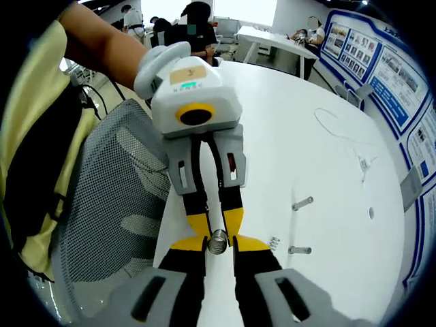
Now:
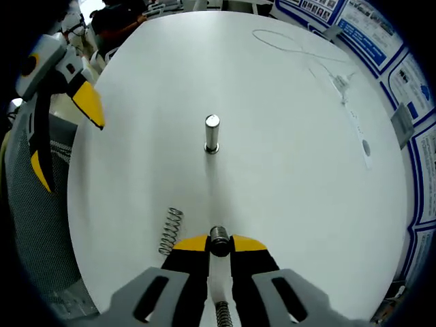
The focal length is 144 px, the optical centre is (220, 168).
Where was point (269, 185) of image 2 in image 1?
[316, 231]
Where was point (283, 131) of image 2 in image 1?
[326, 202]
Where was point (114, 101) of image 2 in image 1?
hidden
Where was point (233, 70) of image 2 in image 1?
[306, 154]
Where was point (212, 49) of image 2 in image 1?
[292, 129]
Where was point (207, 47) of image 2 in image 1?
[289, 125]
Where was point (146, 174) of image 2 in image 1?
[259, 215]
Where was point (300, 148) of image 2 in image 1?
[333, 212]
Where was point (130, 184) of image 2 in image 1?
[247, 220]
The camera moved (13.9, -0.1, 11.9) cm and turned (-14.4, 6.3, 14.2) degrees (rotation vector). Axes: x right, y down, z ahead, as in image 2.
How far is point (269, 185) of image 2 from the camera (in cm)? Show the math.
In image 1: (316, 231)
Lens distortion: too large to triangulate
Estimated depth ≈ 15.7 cm
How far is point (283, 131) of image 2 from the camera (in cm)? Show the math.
In image 1: (326, 202)
Lens distortion: too large to triangulate
Estimated depth ≈ 17.6 cm
